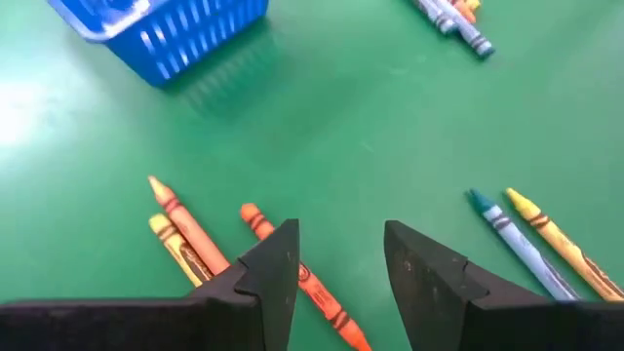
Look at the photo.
If the yellow crayon seen at (182, 253) stays put and the blue crayon seen at (558, 287) is nudged so they separate, which way is the blue crayon seen at (558, 287) nudged, right or left, as the camera sees it?
Answer:
right
If the yellow crayon seen at (182, 253) were knocked directly away from the blue crayon seen at (558, 287), would it slide toward the left or right edge of the picture?
Answer:
left
